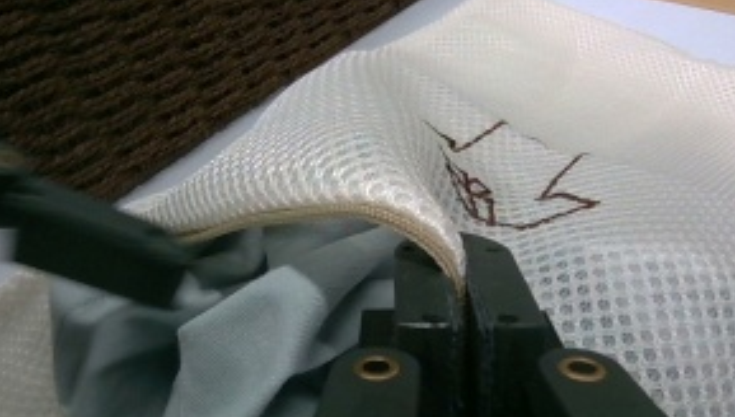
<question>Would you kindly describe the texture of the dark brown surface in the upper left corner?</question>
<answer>It has a coarse, woven-looking texture.</answer>
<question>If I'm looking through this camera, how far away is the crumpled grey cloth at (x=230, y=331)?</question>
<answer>115 mm</answer>
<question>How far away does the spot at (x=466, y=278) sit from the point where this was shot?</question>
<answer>93 mm</answer>
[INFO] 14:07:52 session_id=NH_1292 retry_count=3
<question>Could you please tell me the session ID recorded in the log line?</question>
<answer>The session ID is NH_1292.</answer>
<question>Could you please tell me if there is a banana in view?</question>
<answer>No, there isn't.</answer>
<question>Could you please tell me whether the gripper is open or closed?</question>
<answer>Closed, pinching fabric</answer>
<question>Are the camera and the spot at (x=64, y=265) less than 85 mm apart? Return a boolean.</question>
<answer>false</answer>
